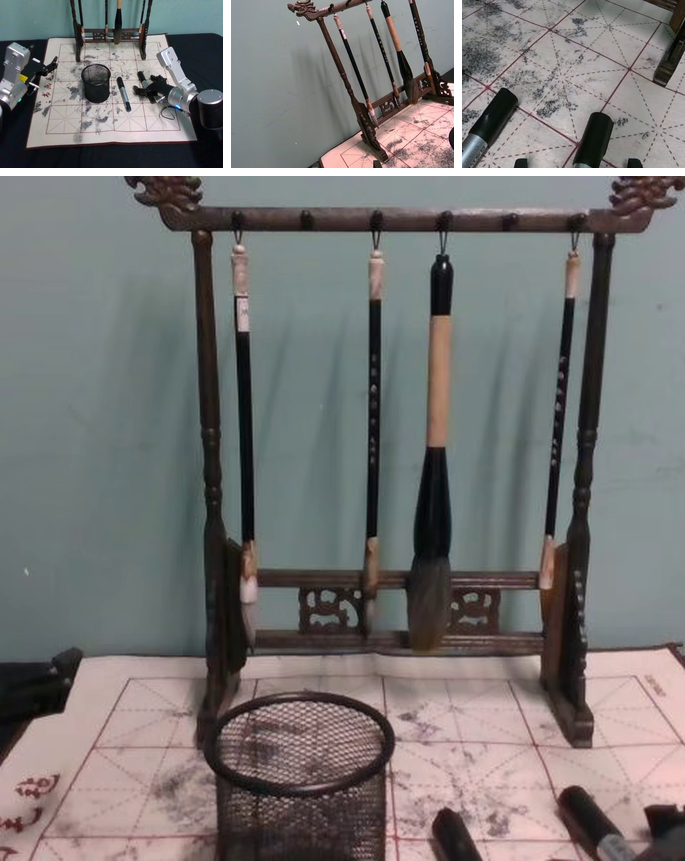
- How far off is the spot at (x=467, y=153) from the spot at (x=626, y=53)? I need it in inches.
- approximately 7.2 inches
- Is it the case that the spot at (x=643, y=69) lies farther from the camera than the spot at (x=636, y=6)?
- no
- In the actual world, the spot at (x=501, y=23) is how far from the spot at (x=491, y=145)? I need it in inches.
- approximately 6.0 inches
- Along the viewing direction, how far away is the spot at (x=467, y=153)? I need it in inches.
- approximately 6.7 inches
